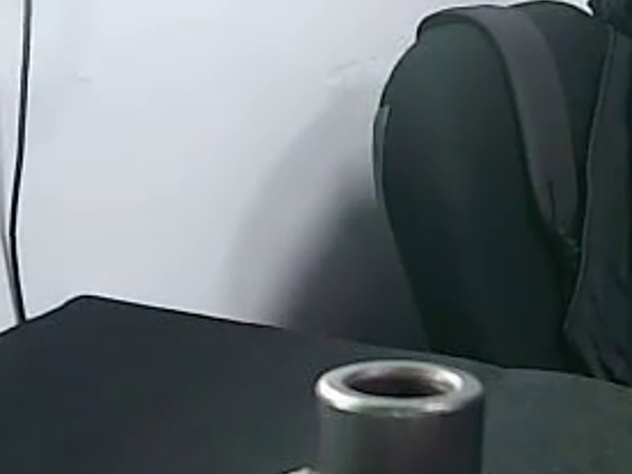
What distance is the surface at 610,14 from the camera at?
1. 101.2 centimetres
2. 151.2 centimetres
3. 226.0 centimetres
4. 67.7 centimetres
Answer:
1. 101.2 centimetres
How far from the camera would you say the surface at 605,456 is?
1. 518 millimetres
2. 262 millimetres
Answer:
1. 518 millimetres
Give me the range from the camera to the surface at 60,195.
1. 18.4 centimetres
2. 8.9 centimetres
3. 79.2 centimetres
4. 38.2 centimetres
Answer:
3. 79.2 centimetres
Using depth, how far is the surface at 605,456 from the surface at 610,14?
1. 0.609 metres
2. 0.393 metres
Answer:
1. 0.609 metres
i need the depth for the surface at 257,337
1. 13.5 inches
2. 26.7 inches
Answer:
2. 26.7 inches
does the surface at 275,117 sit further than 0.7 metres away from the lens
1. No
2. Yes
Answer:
2. Yes
